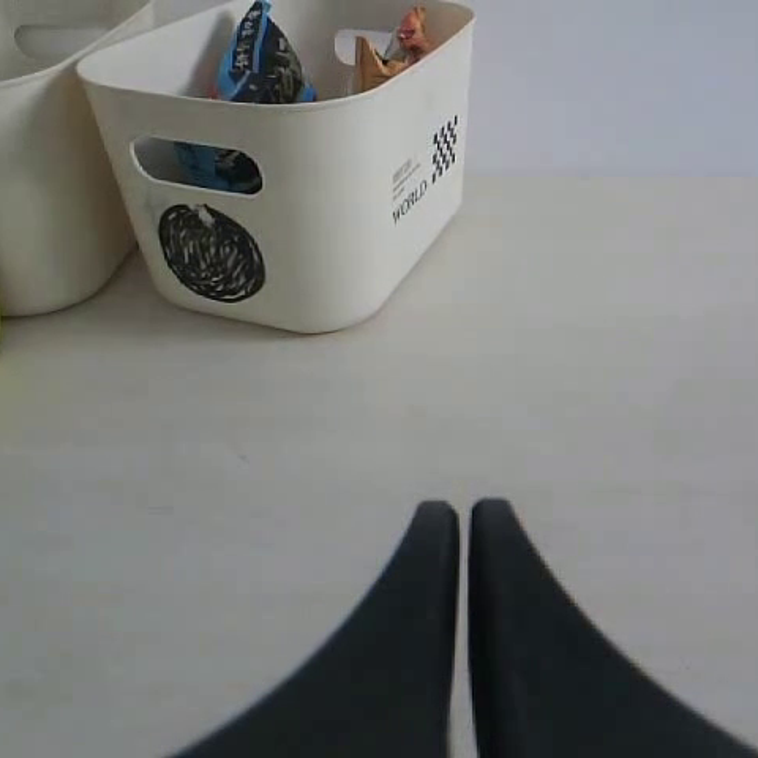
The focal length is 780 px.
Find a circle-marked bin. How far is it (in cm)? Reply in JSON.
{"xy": [333, 190], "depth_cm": 40.8}
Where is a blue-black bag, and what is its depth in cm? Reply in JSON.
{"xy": [259, 57], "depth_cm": 50.0}
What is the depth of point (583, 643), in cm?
7.8
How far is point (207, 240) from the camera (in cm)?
43.8
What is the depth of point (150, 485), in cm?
36.8
